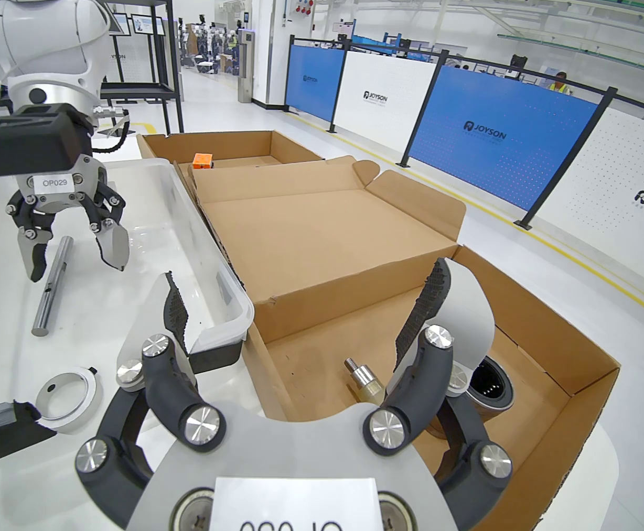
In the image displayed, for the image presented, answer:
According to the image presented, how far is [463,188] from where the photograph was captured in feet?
8.783

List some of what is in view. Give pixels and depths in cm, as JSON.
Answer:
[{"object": "small bolt", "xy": [364, 379], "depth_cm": 23.4}, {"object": "dark cylinder", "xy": [490, 388], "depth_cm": 20.8}, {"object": "rod", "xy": [52, 287], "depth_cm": 24.7}]

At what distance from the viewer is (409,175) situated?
273.1 centimetres

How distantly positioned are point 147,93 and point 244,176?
1.382 m

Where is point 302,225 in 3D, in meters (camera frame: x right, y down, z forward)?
(-0.030, -0.049, 0.337)

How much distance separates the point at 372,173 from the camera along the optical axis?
0.465 m

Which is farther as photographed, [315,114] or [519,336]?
[315,114]

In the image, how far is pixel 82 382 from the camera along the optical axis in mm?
195

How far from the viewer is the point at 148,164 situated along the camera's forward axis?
0.306 meters

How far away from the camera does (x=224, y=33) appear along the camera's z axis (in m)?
4.119

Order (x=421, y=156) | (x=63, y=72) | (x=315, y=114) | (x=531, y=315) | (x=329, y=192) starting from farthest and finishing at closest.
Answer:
(x=315, y=114) > (x=421, y=156) > (x=329, y=192) > (x=531, y=315) > (x=63, y=72)

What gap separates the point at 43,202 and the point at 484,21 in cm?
491.8

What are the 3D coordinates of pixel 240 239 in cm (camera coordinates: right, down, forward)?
(-9.8, -2.7, 29.0)

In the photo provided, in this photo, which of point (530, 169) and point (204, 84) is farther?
point (204, 84)

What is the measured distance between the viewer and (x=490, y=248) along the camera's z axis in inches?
73.89

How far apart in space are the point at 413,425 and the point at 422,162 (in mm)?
3231

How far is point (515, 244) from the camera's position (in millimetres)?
1985

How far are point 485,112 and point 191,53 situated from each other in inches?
196.72
